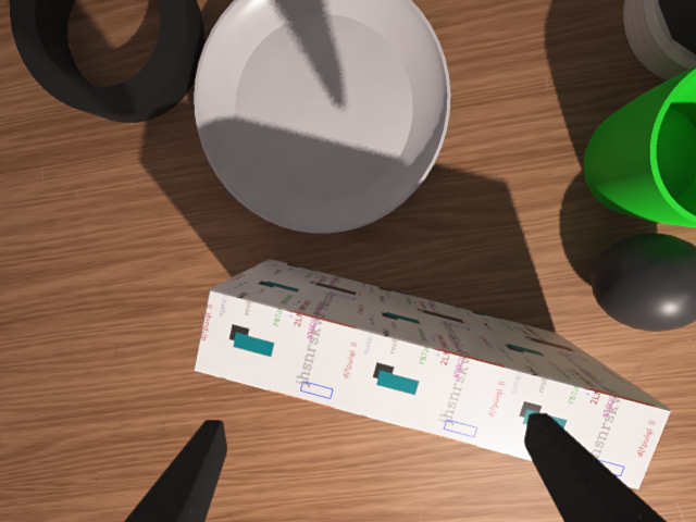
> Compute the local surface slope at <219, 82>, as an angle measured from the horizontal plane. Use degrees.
33
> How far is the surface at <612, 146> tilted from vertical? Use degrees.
5
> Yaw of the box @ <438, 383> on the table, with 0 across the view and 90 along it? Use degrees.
14
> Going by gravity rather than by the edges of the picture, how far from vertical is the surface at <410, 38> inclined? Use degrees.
57
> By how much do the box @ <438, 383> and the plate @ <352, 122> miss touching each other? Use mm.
25
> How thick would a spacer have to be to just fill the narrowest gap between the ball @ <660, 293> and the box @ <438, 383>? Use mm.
26
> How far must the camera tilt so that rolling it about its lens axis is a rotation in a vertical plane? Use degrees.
81
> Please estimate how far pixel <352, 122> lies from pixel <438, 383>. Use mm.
165
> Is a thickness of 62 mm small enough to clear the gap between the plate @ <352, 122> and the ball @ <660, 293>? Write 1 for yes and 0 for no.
1
